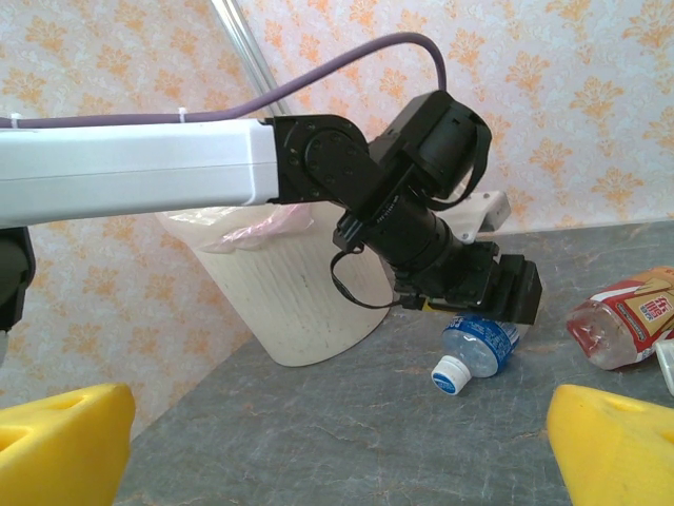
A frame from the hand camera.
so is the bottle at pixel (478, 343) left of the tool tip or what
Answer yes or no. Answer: no
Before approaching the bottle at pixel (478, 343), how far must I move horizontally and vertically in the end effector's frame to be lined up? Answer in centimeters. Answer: 12.6 centimeters right / 17.1 centimeters down
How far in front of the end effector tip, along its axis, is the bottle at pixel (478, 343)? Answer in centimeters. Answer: 23.4 centimeters
